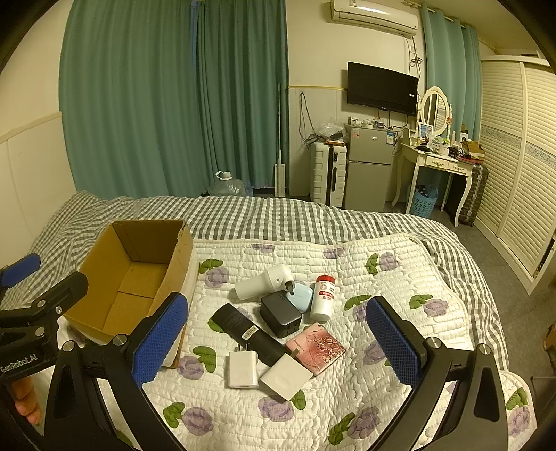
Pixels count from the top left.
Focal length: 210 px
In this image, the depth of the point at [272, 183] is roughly 2.30 m.
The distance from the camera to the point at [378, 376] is 0.20 m.
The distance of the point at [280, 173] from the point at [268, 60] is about 1.22 m.
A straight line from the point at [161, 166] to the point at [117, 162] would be 0.43 m long.
